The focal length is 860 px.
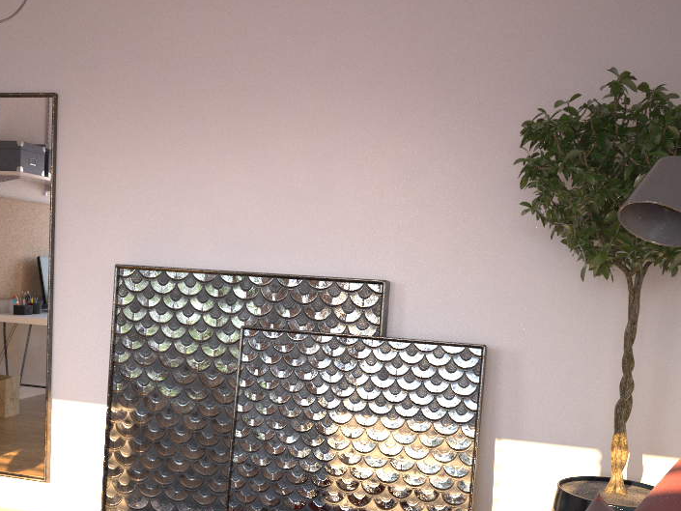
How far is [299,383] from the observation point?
11.6 ft

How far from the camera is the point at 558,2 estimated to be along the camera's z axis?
11.5 ft

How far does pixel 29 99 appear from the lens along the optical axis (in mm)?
4048

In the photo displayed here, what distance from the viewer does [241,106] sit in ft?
12.5

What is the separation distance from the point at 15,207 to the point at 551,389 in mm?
2594

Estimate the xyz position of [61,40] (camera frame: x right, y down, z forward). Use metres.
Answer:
(-1.29, -0.99, 4.02)

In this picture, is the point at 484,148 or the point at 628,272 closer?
the point at 628,272

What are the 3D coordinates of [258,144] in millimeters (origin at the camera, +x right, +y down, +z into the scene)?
(-360, -481, 3785)

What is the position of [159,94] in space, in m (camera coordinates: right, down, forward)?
(-0.81, -0.72, 3.90)

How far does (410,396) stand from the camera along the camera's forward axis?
342 centimetres

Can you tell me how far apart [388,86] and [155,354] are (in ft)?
5.04

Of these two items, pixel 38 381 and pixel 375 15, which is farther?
pixel 38 381

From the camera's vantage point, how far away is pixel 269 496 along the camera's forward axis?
3491 mm

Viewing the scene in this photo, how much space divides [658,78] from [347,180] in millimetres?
1257

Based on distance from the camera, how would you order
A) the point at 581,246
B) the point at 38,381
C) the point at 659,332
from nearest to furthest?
the point at 581,246 → the point at 659,332 → the point at 38,381

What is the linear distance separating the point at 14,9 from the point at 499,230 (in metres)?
2.48

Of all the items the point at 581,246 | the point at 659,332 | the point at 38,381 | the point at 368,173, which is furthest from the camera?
the point at 38,381

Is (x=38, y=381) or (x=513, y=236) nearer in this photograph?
(x=513, y=236)

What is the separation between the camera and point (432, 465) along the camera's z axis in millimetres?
3358

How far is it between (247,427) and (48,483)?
47.1 inches

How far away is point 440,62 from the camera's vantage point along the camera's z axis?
360cm

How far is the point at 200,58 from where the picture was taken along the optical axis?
12.6 feet

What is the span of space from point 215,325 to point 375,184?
92 centimetres
